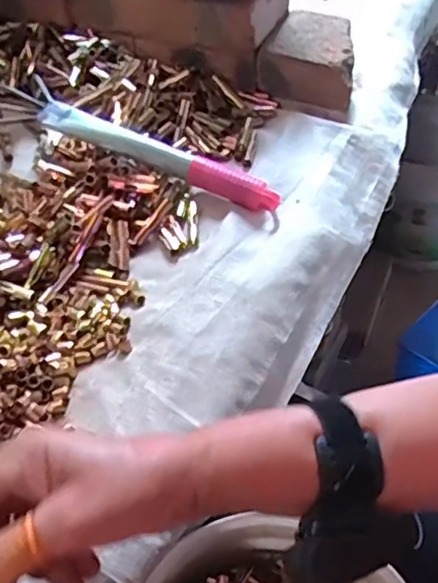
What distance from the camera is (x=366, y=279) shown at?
120.4 cm

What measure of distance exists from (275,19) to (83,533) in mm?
582

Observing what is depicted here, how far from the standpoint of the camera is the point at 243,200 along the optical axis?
0.552 m

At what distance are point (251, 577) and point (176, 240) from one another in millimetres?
282

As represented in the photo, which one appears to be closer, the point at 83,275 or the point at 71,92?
the point at 83,275

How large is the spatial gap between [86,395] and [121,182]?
21.0 cm

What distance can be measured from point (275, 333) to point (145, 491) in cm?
22.7

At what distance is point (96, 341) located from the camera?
1.507ft

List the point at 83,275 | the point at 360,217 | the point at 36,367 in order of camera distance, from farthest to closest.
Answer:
the point at 360,217 → the point at 83,275 → the point at 36,367

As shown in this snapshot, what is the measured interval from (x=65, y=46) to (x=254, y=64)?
21.5 cm

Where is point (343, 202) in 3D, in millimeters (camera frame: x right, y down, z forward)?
(121, -86, 589)

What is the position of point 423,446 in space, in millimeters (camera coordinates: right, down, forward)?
(108, 82, 309)

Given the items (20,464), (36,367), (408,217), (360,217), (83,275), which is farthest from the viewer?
(408,217)

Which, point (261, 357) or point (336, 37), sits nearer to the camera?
point (261, 357)

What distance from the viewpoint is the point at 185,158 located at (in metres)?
0.566

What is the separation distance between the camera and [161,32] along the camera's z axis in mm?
709

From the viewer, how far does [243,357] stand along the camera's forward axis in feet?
1.518

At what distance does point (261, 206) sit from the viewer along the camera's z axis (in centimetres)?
55.2

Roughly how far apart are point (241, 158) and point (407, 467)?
1.250 ft

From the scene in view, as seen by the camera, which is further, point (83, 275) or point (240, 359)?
point (83, 275)

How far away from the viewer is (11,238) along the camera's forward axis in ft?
1.693

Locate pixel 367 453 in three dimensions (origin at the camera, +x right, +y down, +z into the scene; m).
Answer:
(0.078, 0.086, 0.310)

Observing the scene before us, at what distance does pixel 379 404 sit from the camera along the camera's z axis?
32.6cm
